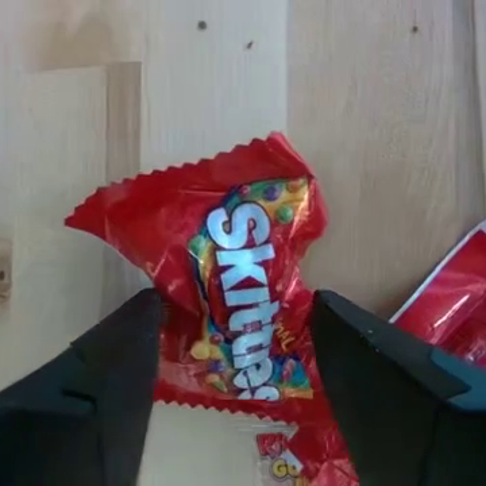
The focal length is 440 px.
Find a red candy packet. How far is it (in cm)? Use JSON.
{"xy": [215, 222], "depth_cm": 10.0}
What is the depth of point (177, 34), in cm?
13.3
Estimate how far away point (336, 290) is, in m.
0.121
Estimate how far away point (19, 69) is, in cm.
14.4
